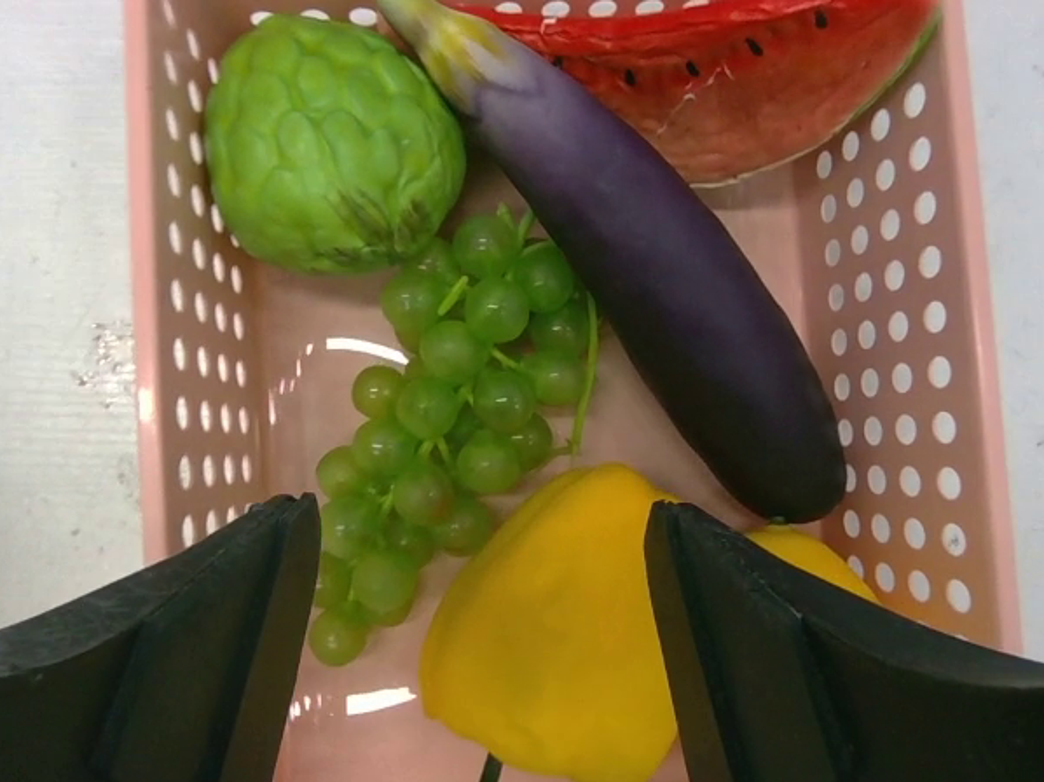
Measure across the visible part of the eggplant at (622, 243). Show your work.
Actual span: about 3.9 cm
Opposite edges: (579, 274), (694, 192)
Span in pixels = sqrt((694 - 579)^2 + (274 - 192)^2) = 141 px
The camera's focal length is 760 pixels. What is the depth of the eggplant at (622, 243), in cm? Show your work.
Depth = focal length * actual span / span in pixels = 760 * 3.9 / 141 = 21.0 cm
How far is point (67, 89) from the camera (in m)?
0.259
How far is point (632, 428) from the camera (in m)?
0.263
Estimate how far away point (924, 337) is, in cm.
20.6
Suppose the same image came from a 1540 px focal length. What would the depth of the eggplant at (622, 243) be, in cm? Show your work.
Depth = focal length * actual span / span in pixels = 1540 * 3.9 / 141 = 42.6 cm
